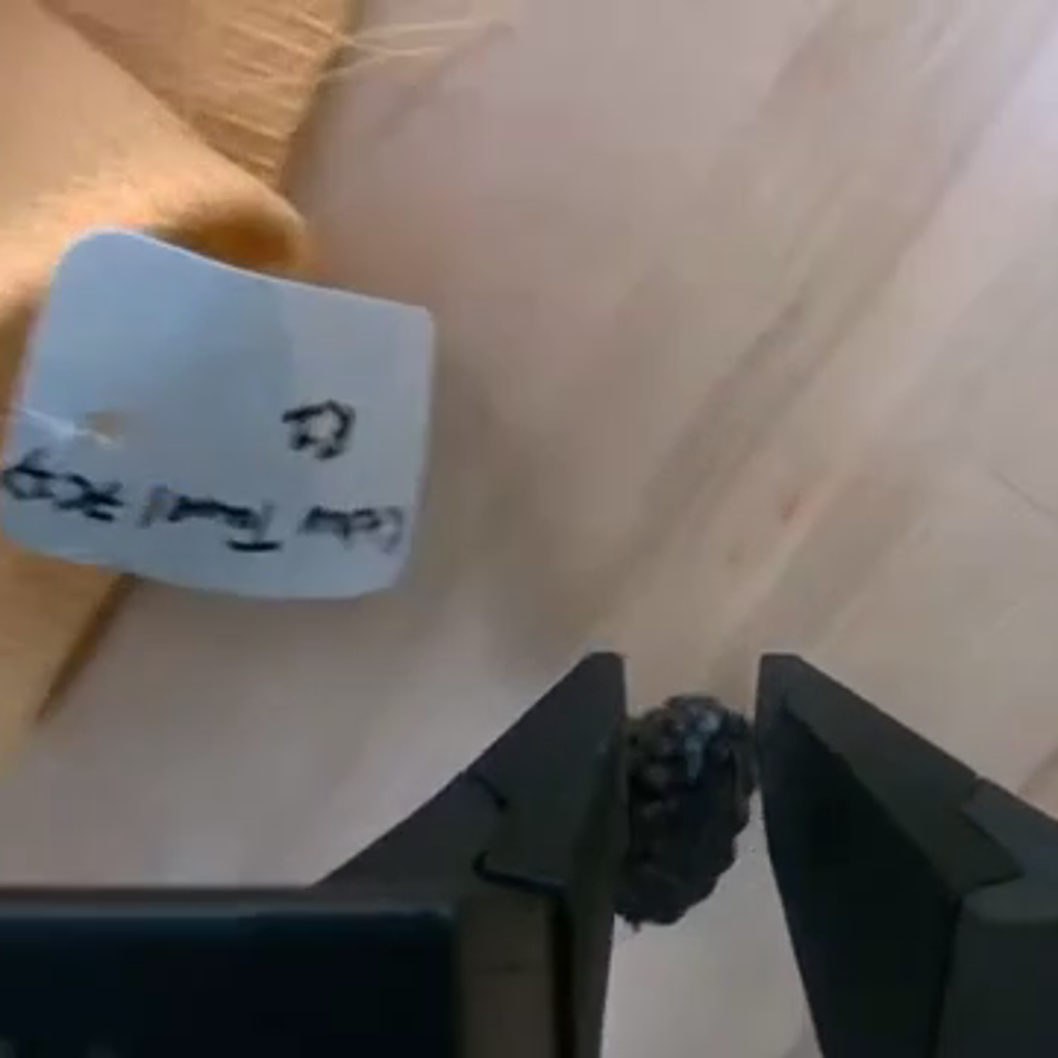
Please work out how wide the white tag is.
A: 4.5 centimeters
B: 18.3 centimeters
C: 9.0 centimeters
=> A
